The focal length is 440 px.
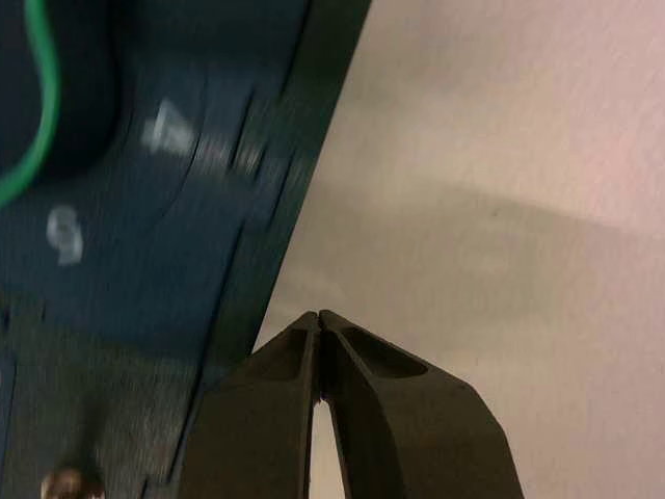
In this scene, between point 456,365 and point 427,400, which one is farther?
point 456,365

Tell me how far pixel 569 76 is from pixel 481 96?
0.031m

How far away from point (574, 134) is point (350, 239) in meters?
0.090

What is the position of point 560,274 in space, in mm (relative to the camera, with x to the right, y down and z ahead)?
(90, 10, 185)

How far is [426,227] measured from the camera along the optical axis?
0.584 feet

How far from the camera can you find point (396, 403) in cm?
7.9

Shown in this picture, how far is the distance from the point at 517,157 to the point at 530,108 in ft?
0.058

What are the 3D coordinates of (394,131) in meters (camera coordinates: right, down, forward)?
(0.022, -0.044, 0.167)

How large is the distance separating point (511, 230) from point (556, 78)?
0.057 metres

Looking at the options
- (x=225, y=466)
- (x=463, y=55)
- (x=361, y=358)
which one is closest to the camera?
(x=225, y=466)

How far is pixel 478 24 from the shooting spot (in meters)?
0.158

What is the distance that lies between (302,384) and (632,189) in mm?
156

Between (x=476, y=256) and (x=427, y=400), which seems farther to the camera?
(x=476, y=256)

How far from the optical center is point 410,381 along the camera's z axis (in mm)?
88

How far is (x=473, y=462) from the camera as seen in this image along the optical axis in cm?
7.2

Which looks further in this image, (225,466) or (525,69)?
(525,69)

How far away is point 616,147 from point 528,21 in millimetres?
57

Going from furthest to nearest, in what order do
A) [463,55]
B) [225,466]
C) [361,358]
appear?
[463,55] → [361,358] → [225,466]

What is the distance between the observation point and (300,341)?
11.1 cm

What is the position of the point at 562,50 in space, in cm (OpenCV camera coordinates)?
(8.0, -7.0, 16.1)

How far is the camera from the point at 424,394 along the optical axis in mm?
82

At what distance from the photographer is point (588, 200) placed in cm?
17.7

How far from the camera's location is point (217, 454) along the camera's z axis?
2.69 inches
